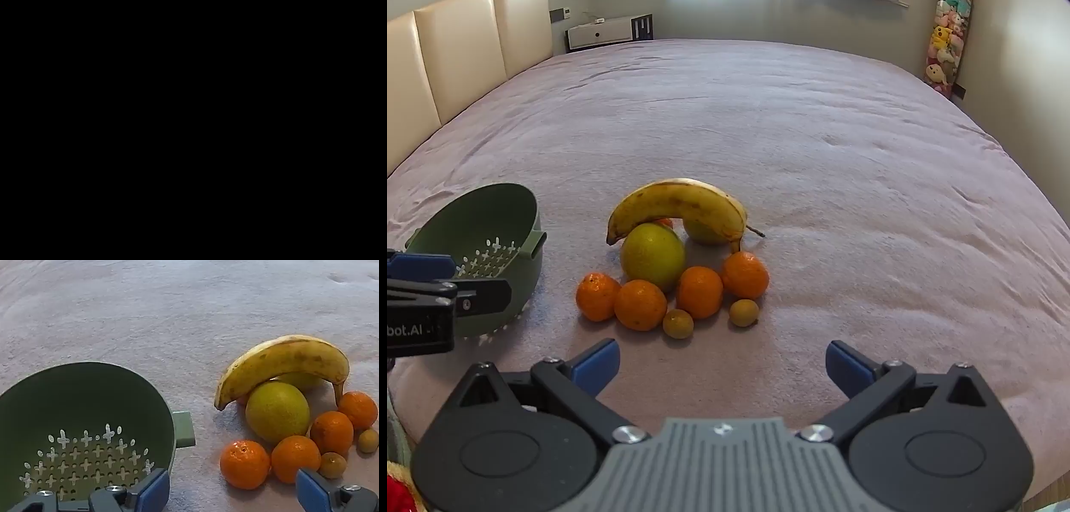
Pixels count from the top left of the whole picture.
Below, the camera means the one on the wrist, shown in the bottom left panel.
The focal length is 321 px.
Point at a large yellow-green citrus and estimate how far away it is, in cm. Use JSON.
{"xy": [277, 412], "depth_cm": 30.3}
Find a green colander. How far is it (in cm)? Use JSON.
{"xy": [59, 412], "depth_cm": 30.4}
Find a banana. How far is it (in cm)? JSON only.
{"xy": [284, 361], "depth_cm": 31.2}
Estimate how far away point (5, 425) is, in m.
0.257
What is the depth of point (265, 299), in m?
0.520
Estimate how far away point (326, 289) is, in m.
0.557
